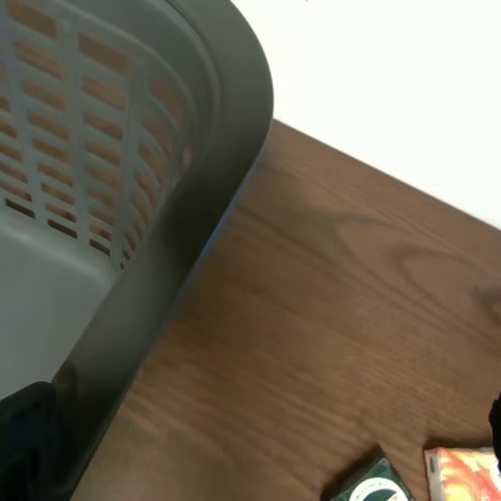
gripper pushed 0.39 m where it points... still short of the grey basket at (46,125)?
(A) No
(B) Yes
(A)

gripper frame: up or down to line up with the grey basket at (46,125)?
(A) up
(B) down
(A)

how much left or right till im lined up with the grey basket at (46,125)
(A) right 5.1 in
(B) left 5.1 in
(B)

